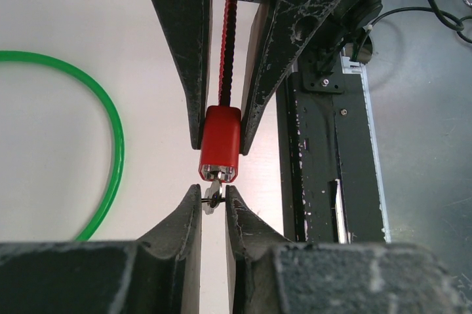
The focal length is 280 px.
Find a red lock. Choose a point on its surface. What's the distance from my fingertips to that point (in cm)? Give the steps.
Where the fingertips would meet: pixel (214, 191), depth ~ 14.9 cm
Red lock: pixel (222, 122), depth ~ 13.3 cm
Ahead = object depth - fingertip depth = 13.3 - 14.9 = -1.6 cm
Right of the fingertips ~ 0.4 cm
Down from the fingertips ~ -3.4 cm
Total distance = sqrt(ahead**2 + right**2 + down**2) = sqrt((-1.6)**2 + 0.4**2 + (-3.4)**2) = 3.8 cm
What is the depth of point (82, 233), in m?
0.326
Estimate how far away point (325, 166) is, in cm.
40.4
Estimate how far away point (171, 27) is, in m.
0.098
